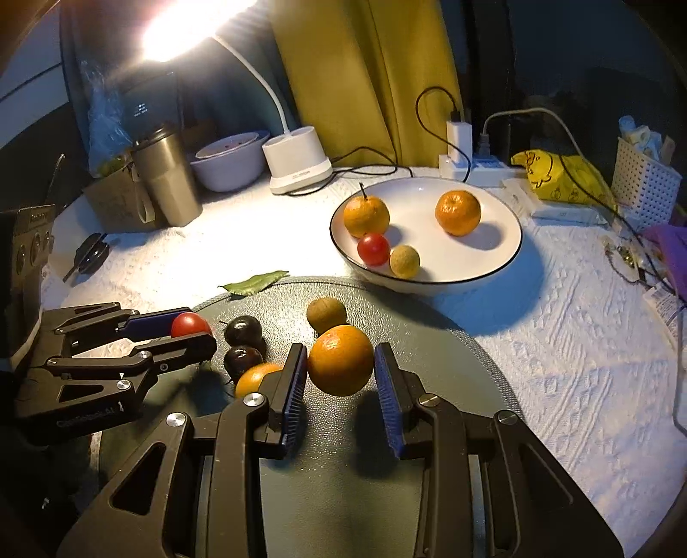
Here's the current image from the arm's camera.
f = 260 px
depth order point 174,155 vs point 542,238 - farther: Point 174,155
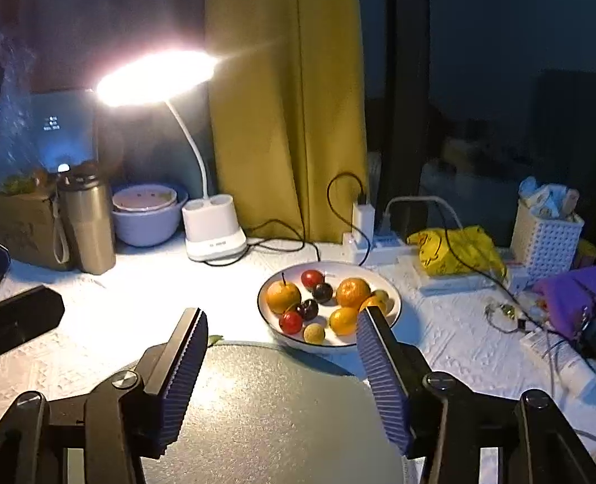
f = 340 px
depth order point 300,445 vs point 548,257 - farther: Point 548,257
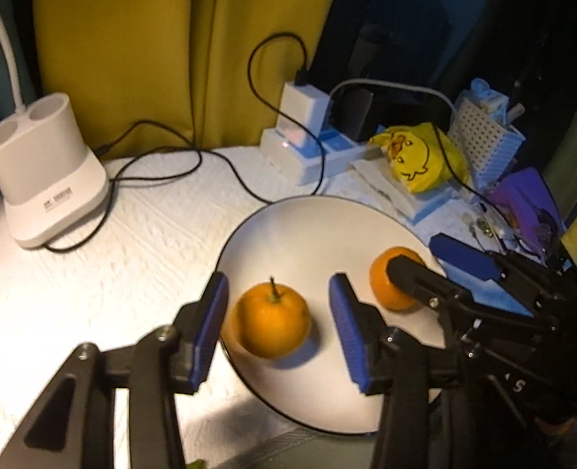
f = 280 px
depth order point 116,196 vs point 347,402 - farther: Point 116,196
